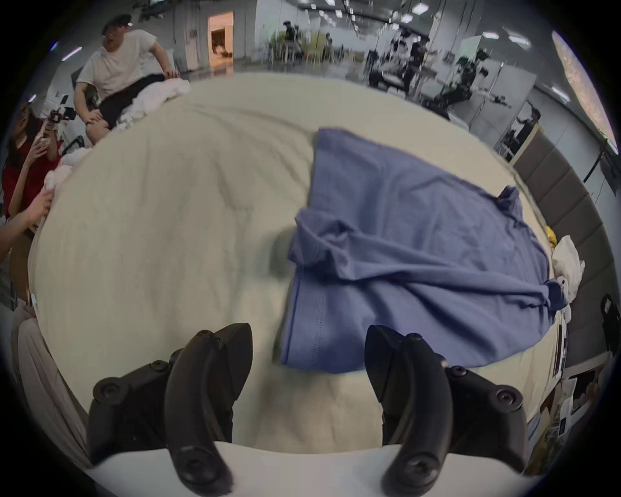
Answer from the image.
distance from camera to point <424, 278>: 17 cm
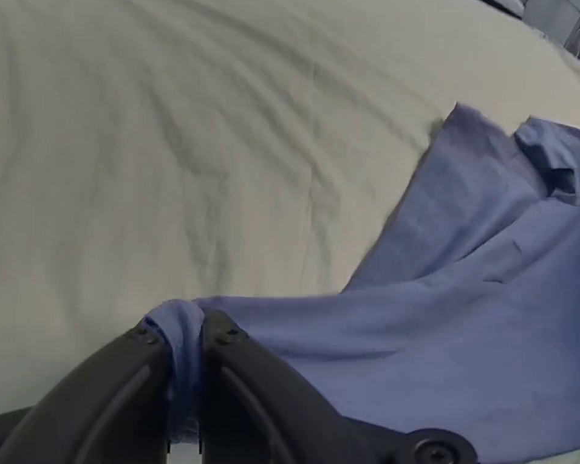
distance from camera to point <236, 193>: 23 cm
